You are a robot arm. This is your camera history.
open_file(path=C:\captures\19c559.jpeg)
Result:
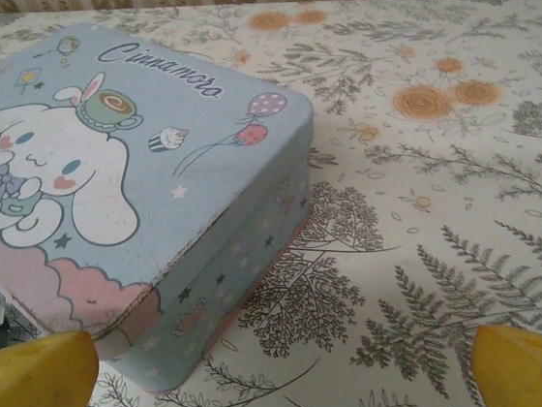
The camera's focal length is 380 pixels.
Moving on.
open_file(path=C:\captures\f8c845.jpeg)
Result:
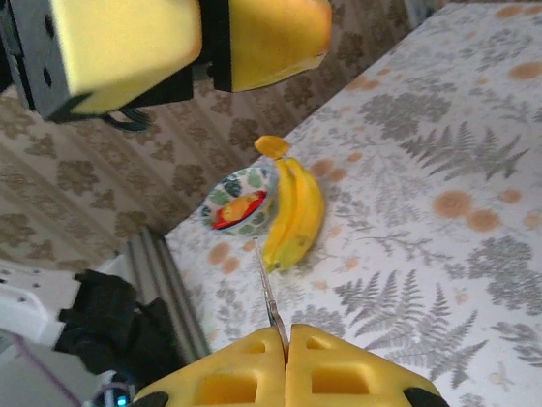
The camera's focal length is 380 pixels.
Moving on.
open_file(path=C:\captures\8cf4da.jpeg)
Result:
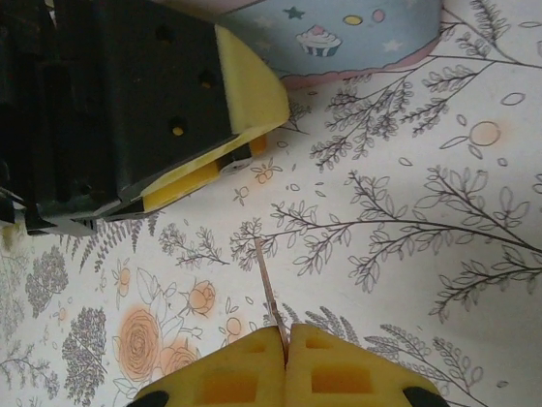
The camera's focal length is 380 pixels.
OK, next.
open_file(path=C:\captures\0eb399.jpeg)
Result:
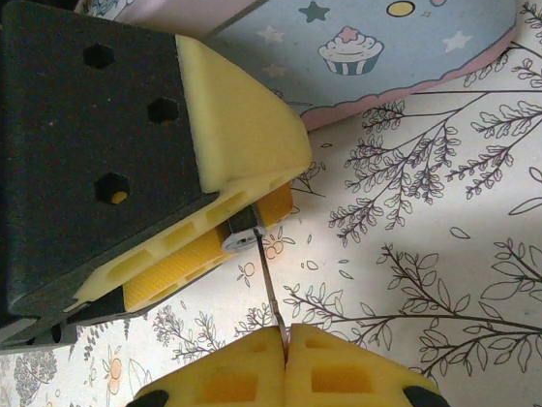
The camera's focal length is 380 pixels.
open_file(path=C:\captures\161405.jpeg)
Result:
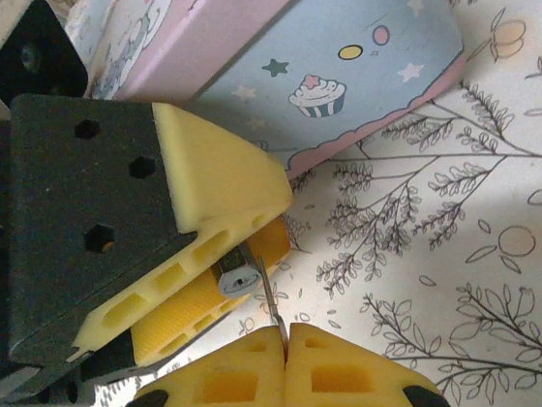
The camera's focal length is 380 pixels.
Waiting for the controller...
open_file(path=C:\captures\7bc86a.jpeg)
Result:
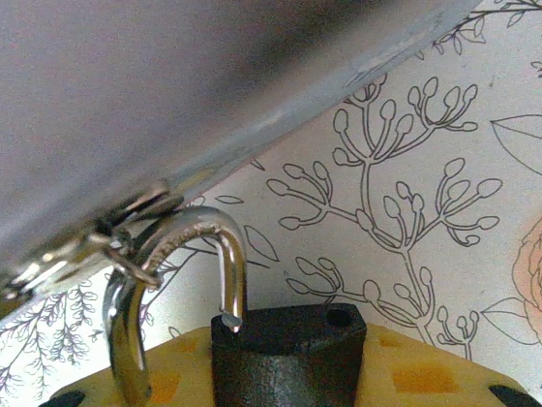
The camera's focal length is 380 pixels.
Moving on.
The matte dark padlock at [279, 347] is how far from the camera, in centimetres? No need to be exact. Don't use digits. Eight centimetres
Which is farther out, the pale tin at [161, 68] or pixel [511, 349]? Pixel [511, 349]
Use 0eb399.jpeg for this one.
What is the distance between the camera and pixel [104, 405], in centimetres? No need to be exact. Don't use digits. Twenty centimetres
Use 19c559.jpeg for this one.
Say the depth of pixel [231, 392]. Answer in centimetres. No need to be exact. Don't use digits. Sixteen centimetres
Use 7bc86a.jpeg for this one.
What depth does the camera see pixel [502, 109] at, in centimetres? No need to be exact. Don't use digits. Nine centimetres
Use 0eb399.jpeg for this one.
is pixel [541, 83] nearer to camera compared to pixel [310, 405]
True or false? False
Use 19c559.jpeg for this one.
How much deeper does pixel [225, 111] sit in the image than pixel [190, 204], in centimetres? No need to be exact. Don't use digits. Three centimetres
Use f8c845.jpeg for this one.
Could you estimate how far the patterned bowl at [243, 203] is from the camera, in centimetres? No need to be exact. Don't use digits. Fifty-four centimetres
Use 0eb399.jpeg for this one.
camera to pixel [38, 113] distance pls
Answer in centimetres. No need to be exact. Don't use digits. Six centimetres
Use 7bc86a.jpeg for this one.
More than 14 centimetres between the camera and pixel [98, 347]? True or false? False
